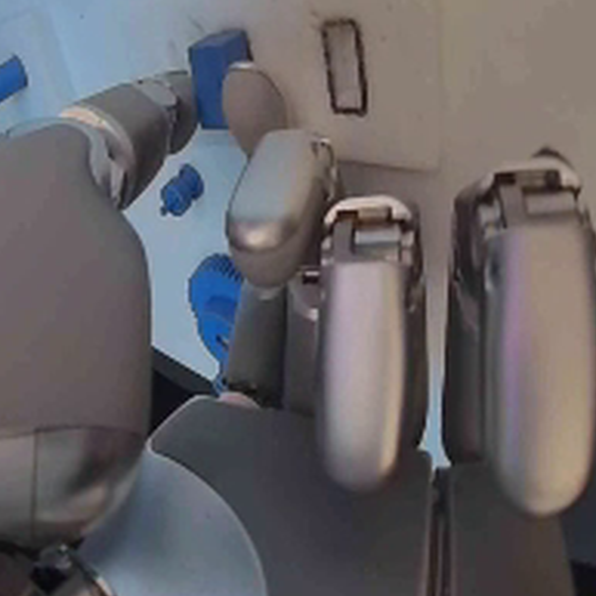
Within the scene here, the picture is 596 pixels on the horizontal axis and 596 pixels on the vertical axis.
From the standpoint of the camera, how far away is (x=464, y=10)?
93 millimetres

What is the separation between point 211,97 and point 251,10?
0.99 inches

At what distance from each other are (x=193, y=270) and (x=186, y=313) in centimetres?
4.2

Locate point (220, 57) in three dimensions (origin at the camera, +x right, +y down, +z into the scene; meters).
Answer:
(-0.022, -0.056, 0.112)

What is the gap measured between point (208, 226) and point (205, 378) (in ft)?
0.535

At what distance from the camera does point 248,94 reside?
0.117 metres

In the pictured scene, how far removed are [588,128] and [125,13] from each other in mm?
164

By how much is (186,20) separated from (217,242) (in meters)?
0.097

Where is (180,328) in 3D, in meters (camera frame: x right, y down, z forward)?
(-0.081, 0.019, 0.289)

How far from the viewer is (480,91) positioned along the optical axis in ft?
0.344

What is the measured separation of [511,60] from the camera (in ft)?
0.314

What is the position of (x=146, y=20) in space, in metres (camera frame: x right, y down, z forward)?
(-0.055, -0.082, 0.133)

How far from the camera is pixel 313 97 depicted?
4.76 inches

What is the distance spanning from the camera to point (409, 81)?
10.6 cm

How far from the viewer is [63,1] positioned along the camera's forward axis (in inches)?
6.04

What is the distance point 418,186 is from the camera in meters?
0.132

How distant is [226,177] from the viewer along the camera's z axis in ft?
0.568

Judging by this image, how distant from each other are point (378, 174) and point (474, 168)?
3.1 centimetres
